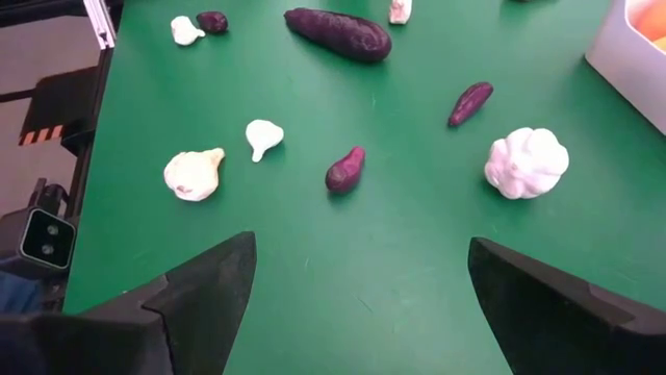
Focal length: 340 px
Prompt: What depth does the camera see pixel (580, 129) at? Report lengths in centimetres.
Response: Around 33 centimetres

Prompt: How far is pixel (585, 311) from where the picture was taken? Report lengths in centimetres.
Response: Around 6 centimetres

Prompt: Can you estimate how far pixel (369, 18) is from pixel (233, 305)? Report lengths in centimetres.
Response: Around 45 centimetres

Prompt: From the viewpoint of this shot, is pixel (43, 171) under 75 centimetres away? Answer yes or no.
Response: No

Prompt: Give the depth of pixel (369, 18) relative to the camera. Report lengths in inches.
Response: Around 18 inches

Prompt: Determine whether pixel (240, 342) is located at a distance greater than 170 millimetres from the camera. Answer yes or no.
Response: Yes

